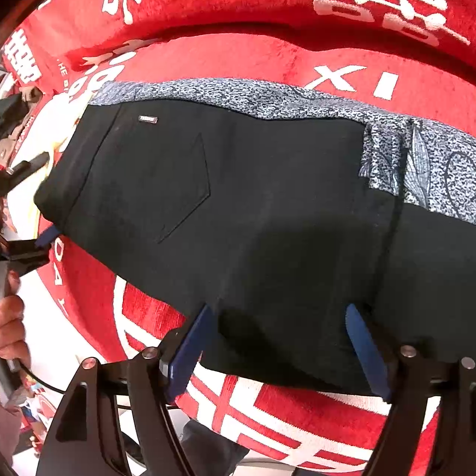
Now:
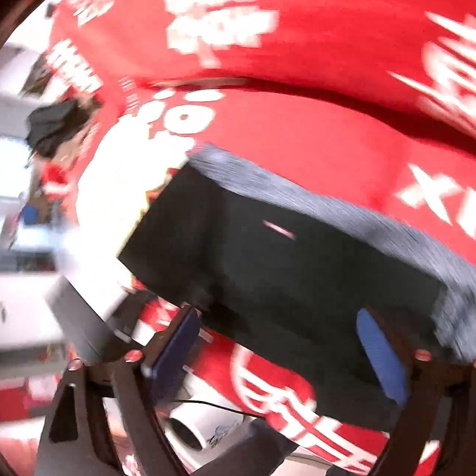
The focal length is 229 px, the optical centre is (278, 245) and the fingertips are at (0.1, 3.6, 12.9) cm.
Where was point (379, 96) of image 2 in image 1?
[271, 7]
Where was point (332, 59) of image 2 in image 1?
out of view
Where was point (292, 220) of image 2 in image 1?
[155, 108]
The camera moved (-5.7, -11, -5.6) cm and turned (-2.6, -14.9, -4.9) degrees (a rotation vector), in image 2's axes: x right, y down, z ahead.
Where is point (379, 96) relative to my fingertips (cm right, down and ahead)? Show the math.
Same point in image 1: (271, 7)
Lens distortion: too large to triangulate
Estimated depth ≈ 18.3 cm
Right of the camera ≈ 10.5 cm
Down from the camera ≈ -15.5 cm
From the fingertips = (right, down, depth) - fingertips = (10.5, -15.5, 18.3) - (0.1, 3.6, 12.9) = (10.4, -19.1, 5.4) cm
Between the fingers? no
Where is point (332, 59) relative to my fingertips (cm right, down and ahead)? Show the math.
Same point in image 1: out of view, so can't triangulate
Estimated depth ≈ 16.4 cm
Right of the camera ≈ 5.4 cm
Down from the camera ≈ -18.3 cm
From the fingertips = (right, down, depth) - fingertips = (5.4, -18.3, 16.4) - (0.1, 3.6, 12.9) = (5.3, -21.9, 3.5) cm
Between the fingers? no
